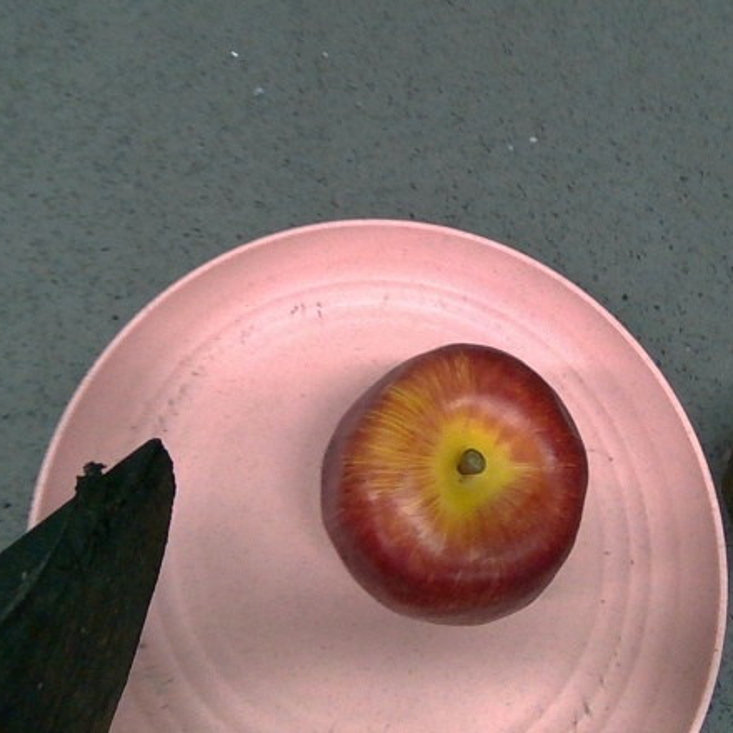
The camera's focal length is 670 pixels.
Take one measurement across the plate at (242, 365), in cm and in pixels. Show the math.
Physical size ≈ 22.0 cm
Opposite edges: (40, 476), (708, 476)
Size in pixels = 708 − 40 = 668 px
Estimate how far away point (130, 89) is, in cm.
32.9
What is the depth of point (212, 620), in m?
0.219
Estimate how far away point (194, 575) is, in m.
0.224
